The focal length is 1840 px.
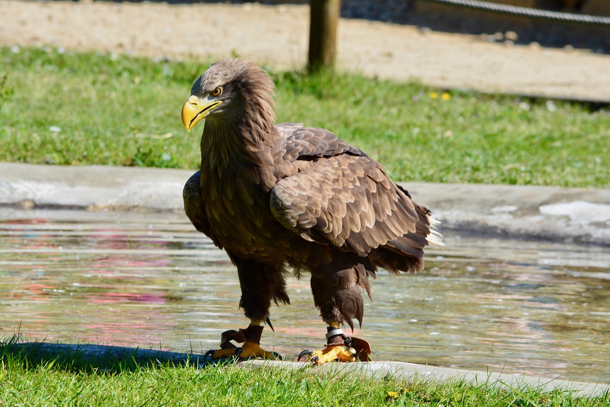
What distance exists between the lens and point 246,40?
29818mm

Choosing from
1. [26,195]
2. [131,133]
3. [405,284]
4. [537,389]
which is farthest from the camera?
[131,133]

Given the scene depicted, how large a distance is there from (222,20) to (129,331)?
24.9m

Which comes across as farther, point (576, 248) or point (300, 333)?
point (576, 248)

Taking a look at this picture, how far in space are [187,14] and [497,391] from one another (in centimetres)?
2774

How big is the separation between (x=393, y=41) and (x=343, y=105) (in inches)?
486

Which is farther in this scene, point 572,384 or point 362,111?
point 362,111

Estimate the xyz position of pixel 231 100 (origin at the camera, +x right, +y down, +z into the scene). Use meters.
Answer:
(-0.29, -0.41, 7.24)

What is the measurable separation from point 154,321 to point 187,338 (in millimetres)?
445

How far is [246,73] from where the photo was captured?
23.9 ft

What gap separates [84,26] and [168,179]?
17.2 m

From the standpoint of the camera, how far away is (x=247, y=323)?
28.7 feet

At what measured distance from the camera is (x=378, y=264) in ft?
27.3

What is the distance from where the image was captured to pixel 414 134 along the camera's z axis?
17443mm

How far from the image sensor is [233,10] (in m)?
34.5

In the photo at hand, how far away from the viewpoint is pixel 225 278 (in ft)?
34.1

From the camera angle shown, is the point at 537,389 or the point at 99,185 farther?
the point at 99,185

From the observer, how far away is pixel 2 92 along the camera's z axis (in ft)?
58.2

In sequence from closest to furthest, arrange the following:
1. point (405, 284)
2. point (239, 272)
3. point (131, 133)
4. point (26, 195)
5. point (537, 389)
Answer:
point (537, 389)
point (239, 272)
point (405, 284)
point (26, 195)
point (131, 133)

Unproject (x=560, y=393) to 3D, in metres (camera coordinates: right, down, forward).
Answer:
(0.88, 0.66, 6.35)

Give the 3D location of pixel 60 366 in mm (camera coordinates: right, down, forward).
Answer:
(-883, 589, 6629)

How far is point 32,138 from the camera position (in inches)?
575

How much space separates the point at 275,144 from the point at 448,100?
1347 cm
